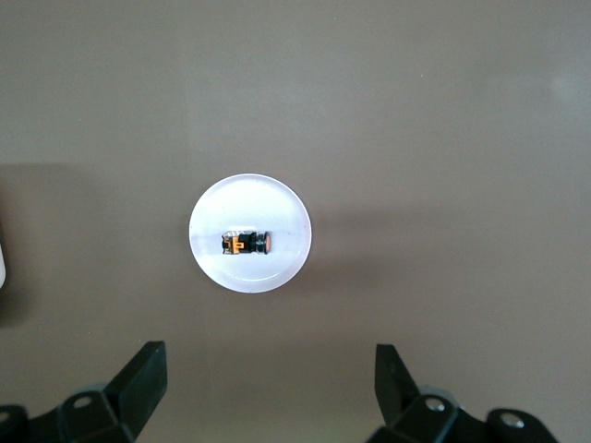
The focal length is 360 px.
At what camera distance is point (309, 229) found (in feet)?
1.78

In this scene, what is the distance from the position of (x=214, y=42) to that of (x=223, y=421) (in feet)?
2.01

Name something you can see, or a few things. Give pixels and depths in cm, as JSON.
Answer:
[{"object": "switch", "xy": [247, 243], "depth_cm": 52.1}]

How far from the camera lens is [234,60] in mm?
511

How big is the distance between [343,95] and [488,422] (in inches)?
19.21

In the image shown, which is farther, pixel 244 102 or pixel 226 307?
pixel 226 307

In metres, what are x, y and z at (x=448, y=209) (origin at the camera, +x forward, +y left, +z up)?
(0.557, -0.235, 0.021)

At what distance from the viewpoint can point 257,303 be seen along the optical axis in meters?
0.58

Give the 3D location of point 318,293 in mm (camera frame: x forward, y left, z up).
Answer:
(578, -32, -113)

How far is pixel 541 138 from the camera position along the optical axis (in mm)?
540

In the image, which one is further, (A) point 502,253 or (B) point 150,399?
(A) point 502,253

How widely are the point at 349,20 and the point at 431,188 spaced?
0.898 feet

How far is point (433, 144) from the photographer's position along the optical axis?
539mm

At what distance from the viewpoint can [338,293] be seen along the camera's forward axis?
57.9cm

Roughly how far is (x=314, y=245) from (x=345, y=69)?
0.27 meters

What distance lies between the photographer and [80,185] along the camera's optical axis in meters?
0.54

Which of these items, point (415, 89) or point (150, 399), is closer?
point (150, 399)

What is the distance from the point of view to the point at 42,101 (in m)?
0.52
